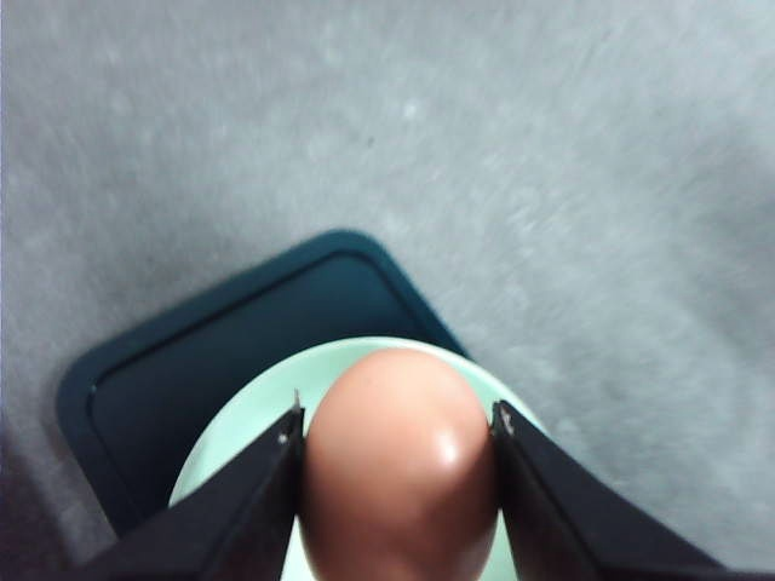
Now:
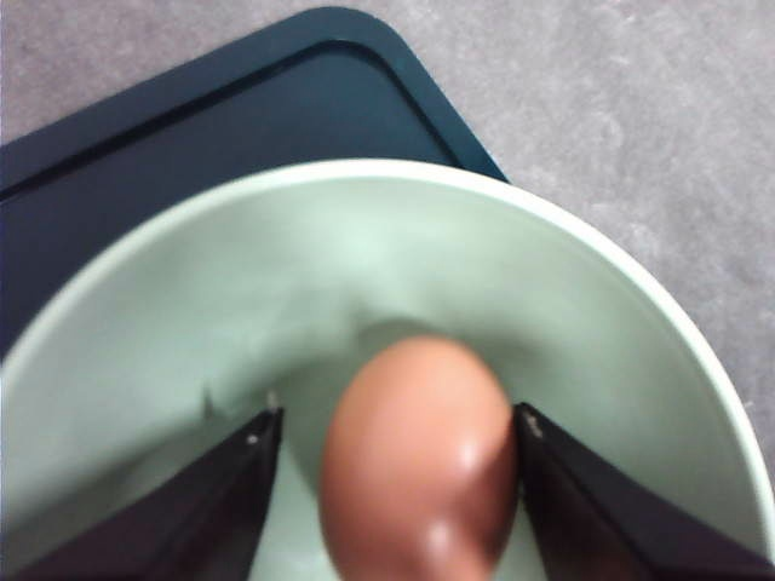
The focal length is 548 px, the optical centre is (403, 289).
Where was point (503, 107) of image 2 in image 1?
[449, 285]
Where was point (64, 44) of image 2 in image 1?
[175, 255]
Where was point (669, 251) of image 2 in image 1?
[560, 377]
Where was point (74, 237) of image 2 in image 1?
[183, 378]
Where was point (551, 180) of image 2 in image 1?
[482, 332]
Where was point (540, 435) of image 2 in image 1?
on the gripper
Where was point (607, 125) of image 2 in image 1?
[518, 294]
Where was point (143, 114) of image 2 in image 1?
[226, 300]
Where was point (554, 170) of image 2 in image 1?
[483, 325]
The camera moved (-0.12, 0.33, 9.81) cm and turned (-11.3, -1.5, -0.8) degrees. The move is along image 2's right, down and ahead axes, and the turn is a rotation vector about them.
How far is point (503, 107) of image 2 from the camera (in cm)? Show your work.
Same point in image 1: (449, 285)
Lens distortion: small
With the camera's turn undone = (449, 285) rotated by (11.3, 1.5, 0.8) degrees = (465, 176)
Parallax in y = 176 - 107 = 69 px
Pixels from centre = 176 - 289 = -113 px
Depth = (focal length * move down - pixels from centre * move ahead) / parallax = (548 * 0.33 - (-113) * 9.81) / 69 = (180.84 - (-1108.53)) / 69 = 1289.37 / 69 = 18.7 cm
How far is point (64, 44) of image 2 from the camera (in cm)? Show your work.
Same point in image 1: (175, 255)
Lens distortion: small
With the camera's turn undone = (175, 255) rotated by (11.3, 1.5, 0.8) degrees = (186, 141)
Parallax in x = 186 - 64 = 122 px
Pixels from centre = 186 - 403 = -217 px
Depth = (focal length * move right - pixels from centre * move ahead) / parallax = (548 * (-0.12) - (-217) * 9.81) / 122 = (-65.76 - (-2128.77)) / 122 = 2063.01 / 122 = 16.9 cm
